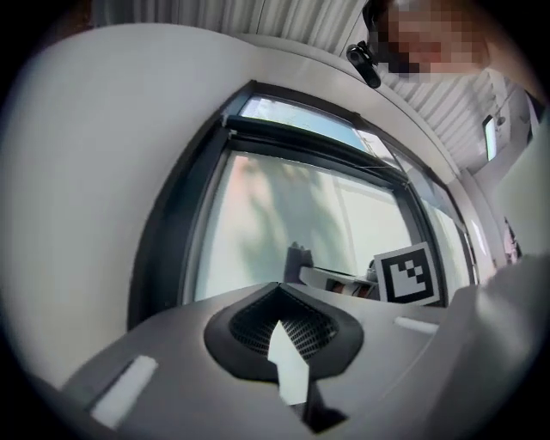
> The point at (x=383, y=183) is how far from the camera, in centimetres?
About 51.4 cm.
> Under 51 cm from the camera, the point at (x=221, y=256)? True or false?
true
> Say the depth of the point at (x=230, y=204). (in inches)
13.3 in, roughly.
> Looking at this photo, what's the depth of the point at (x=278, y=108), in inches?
29.0 in or so.
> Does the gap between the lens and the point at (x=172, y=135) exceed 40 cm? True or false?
false
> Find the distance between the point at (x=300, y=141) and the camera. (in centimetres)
38.6 cm, roughly.
